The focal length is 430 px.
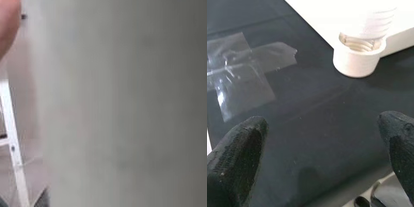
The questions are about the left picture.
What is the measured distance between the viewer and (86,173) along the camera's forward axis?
0.058m

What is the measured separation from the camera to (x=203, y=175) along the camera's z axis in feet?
0.161

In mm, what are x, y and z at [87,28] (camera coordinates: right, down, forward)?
(-2, -9, 51)

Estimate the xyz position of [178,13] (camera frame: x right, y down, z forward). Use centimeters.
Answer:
(0.8, -0.9, 4.5)

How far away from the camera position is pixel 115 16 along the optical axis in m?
0.048

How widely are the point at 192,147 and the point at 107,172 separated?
0.040 feet

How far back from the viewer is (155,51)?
1.85 inches

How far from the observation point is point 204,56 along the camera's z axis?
45mm

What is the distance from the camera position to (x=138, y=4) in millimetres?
47

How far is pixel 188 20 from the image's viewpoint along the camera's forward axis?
0.045 metres

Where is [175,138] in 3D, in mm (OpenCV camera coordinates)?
(8, 4, 49)

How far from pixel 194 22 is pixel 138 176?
0.066ft

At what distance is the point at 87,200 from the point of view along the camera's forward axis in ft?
0.193

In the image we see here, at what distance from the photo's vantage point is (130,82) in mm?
50
